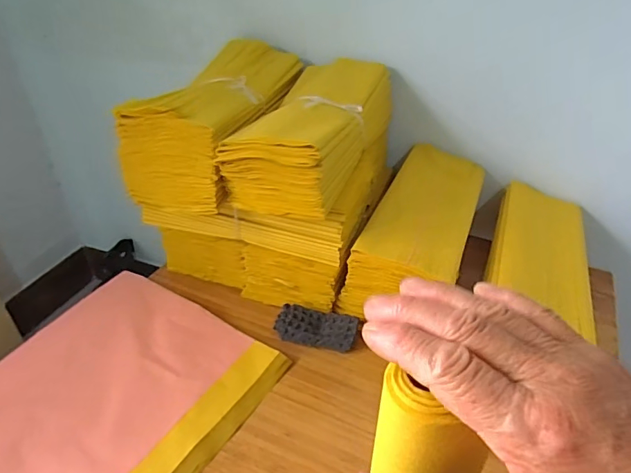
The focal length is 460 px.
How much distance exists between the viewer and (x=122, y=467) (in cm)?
47.1

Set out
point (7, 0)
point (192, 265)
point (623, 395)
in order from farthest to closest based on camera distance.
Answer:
1. point (7, 0)
2. point (192, 265)
3. point (623, 395)

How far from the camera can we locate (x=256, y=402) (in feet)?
1.800

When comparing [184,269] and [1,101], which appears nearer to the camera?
[184,269]

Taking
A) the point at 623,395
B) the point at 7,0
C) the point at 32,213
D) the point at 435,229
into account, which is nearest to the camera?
the point at 623,395

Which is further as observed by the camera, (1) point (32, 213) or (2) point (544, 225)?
(1) point (32, 213)

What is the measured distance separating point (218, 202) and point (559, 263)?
0.455 metres

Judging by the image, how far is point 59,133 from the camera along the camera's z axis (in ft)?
3.837

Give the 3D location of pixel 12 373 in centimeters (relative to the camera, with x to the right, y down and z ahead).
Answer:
(-37.8, 17.1, 57.0)

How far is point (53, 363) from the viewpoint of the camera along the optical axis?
57.9cm

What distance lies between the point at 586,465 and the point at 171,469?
0.427m

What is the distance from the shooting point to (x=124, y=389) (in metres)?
0.549

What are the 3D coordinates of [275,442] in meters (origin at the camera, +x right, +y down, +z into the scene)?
(-0.045, 0.232, 0.515)

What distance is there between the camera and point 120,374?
564 millimetres

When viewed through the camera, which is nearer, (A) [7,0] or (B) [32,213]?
(A) [7,0]

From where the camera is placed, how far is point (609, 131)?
1.371 metres

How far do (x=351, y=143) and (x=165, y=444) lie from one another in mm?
420

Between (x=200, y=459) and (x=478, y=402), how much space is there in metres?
0.403

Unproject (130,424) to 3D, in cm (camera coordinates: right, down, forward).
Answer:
(-20.9, 21.3, 51.6)

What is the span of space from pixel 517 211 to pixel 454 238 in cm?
13.0

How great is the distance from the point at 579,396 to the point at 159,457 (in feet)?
1.449

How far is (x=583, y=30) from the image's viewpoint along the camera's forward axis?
1437 mm

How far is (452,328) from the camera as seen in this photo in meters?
0.190
